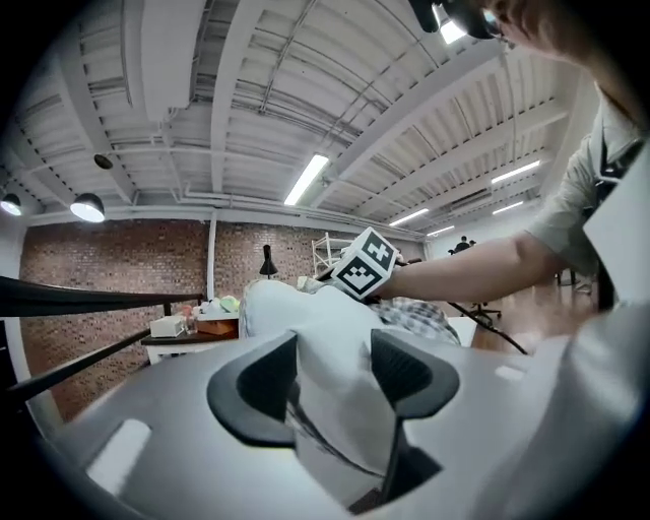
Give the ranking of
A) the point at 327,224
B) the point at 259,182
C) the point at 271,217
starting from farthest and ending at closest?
the point at 327,224, the point at 271,217, the point at 259,182

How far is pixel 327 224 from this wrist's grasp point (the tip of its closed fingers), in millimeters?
3897

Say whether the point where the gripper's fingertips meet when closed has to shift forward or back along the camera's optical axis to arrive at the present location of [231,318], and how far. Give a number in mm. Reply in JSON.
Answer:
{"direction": "forward", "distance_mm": 539}

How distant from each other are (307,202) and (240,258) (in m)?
1.791

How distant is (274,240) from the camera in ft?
10.169

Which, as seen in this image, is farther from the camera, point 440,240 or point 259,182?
point 440,240

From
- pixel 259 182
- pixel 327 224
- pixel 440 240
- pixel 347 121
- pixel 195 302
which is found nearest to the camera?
pixel 347 121

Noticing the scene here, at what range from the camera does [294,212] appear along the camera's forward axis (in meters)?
3.241

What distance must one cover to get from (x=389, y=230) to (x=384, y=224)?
48.3 cm

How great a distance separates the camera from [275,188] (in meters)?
2.842

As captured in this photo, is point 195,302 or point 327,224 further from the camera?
point 327,224

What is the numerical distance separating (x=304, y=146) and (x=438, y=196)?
3779 mm

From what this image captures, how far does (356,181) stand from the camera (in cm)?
296.4

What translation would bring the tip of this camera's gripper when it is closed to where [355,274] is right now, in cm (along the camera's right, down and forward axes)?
(3.1, -2.5, 10.6)

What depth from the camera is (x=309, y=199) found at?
312.8cm

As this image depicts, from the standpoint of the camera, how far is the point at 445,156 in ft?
7.080

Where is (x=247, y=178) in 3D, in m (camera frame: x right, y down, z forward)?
(-1.464, -1.388, 2.404)

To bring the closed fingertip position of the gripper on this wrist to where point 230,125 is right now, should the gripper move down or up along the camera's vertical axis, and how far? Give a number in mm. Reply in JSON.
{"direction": "up", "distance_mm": 1698}

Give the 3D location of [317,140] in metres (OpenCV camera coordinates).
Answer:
(-0.165, -1.666, 1.922)

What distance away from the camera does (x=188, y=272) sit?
2.087 m

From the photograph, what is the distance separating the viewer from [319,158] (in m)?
1.614

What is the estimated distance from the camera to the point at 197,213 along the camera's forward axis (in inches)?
90.48

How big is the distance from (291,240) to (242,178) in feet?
5.232

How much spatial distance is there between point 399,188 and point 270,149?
8.744ft

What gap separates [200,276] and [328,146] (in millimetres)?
3010

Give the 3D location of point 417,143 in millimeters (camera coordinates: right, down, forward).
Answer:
(1487, -1865, 2011)

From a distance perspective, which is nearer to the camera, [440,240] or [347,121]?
[347,121]
